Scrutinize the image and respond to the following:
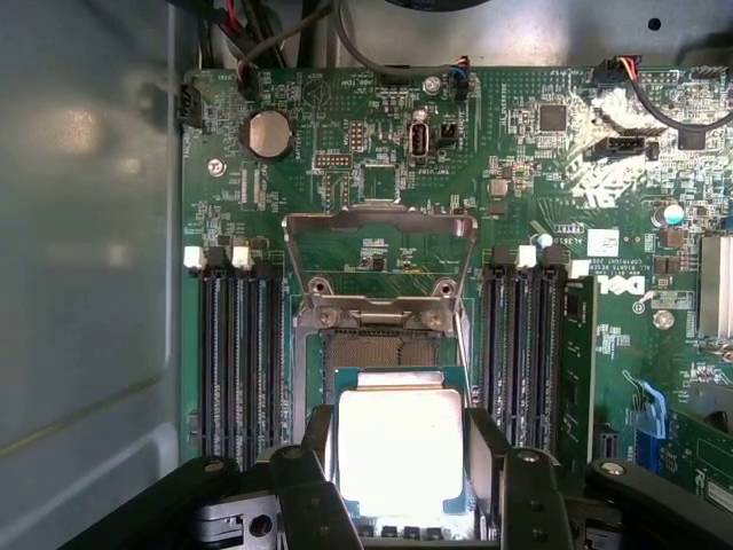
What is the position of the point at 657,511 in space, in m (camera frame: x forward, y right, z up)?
(0.085, 0.056, -0.044)

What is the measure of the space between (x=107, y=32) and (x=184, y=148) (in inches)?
2.25

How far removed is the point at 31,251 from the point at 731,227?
0.254 meters

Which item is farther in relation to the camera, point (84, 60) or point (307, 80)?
point (307, 80)

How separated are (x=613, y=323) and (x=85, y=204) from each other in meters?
0.208

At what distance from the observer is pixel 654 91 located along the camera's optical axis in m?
0.189

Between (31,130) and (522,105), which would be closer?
(31,130)

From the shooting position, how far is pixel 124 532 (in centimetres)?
7.7

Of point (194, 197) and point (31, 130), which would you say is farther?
point (194, 197)

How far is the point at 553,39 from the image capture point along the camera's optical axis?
204mm

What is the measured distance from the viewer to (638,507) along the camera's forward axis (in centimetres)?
8.9

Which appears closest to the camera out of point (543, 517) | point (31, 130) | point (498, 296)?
point (543, 517)

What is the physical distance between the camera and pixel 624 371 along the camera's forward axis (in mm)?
194

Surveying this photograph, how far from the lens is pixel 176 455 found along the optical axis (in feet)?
0.677

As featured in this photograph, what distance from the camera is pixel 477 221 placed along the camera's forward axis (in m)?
0.194

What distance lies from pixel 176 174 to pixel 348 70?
89 millimetres

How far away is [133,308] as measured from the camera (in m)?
0.172

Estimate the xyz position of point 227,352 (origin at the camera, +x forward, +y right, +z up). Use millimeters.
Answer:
(199, -61, -32)

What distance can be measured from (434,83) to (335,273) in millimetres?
93

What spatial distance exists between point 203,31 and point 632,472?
0.776 ft

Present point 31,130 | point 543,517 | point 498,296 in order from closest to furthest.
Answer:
point 543,517 < point 31,130 < point 498,296

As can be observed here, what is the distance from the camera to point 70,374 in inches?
5.41

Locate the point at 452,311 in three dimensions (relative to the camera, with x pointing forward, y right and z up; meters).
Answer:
(0.190, 0.037, -0.013)
